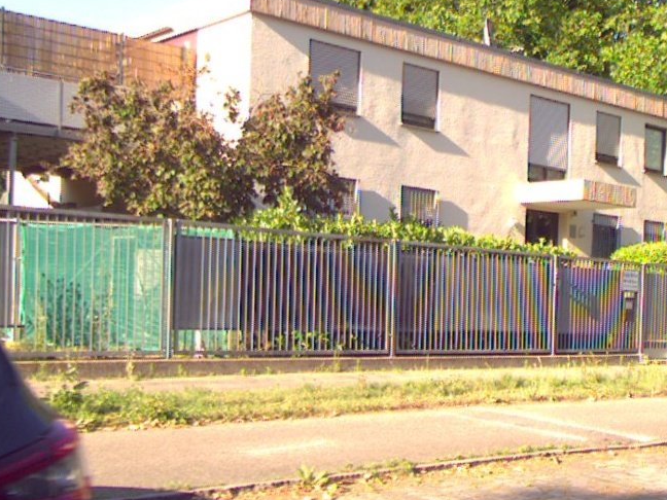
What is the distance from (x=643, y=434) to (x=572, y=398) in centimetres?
282

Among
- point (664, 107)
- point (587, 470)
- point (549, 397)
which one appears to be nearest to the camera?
point (587, 470)

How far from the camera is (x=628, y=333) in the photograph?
24004 millimetres

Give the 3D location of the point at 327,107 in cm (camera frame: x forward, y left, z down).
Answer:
(1841, 8, -242)

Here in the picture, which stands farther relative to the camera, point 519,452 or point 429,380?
point 429,380

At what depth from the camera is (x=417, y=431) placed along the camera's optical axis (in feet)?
31.6

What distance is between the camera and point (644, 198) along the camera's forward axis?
1171 inches

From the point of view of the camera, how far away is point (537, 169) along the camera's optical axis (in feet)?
89.2

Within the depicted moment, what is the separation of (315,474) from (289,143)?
33.4ft

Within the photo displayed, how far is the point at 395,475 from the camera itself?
25.1 ft

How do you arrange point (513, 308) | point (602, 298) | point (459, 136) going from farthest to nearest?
point (459, 136) → point (602, 298) → point (513, 308)

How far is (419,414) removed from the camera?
1078 cm

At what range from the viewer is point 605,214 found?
28.7 m

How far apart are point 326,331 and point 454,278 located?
2.92 m

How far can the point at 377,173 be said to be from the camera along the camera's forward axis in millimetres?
23100

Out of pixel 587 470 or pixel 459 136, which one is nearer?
pixel 587 470

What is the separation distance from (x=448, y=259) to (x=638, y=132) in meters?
14.3

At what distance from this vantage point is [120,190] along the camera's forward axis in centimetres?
1698

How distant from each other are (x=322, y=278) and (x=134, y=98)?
14.6ft

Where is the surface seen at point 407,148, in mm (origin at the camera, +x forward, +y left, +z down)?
(23681, -1697, -2219)

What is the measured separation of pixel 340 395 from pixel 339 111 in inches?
335

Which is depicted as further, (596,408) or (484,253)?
(484,253)

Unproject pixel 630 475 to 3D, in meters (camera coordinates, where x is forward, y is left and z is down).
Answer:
(8.32, -2.45, 1.79)
